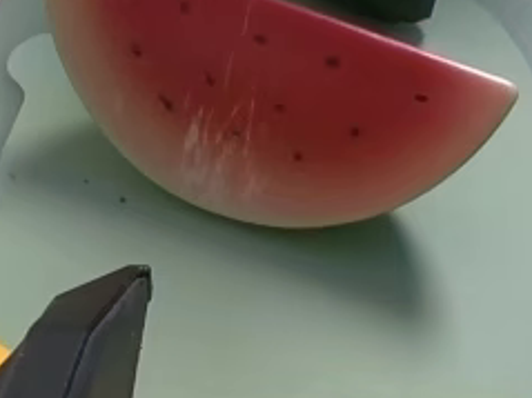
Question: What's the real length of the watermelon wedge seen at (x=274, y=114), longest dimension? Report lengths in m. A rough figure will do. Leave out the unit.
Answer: 0.12

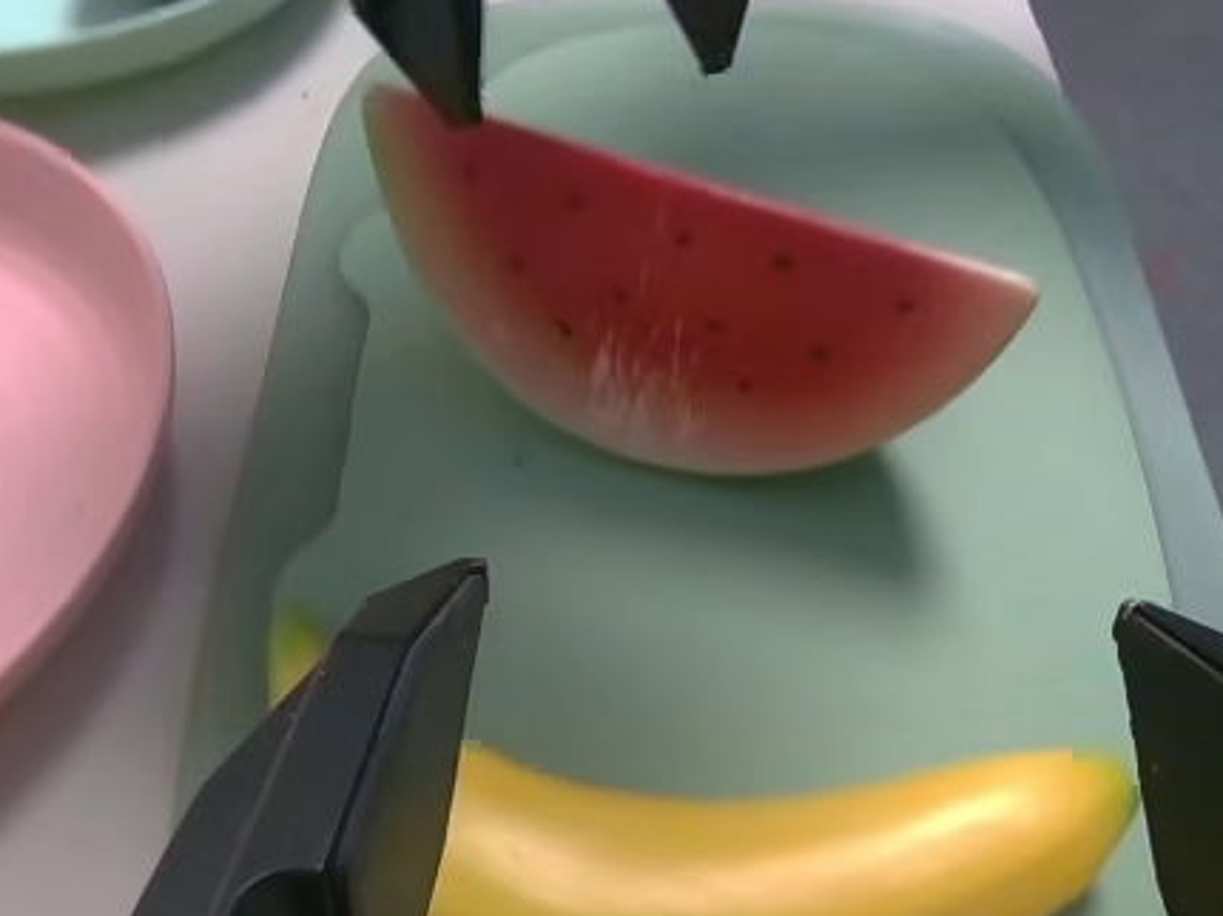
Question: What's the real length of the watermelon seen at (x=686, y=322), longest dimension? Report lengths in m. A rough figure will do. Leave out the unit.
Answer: 0.12

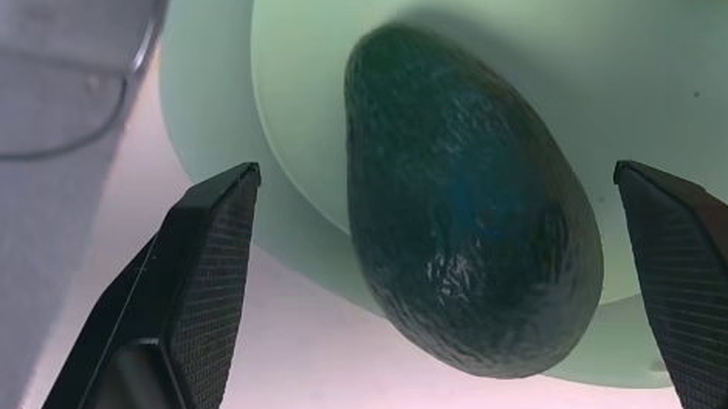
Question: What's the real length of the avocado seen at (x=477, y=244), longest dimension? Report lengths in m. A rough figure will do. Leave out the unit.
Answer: 0.09

